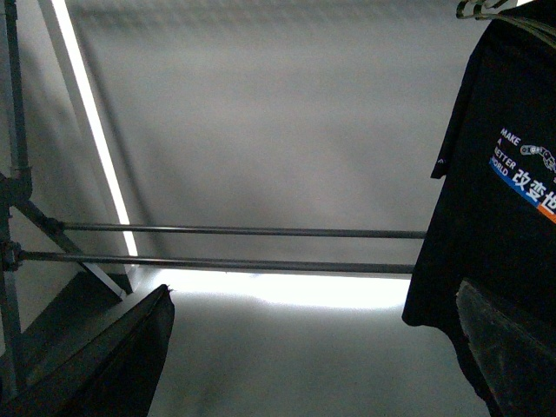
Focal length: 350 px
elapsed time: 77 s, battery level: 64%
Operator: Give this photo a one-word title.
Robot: Hanging
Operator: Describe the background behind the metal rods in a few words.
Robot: A plain grey wall or panel
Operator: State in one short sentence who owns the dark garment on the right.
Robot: I can't tell from the photo who owns it.
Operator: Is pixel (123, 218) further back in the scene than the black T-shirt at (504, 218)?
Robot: yes
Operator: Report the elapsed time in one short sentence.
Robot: The elapsed time is 77 s.
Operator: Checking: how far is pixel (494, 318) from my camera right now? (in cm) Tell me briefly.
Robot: The camera is 8.4 cm from pixel (494, 318).
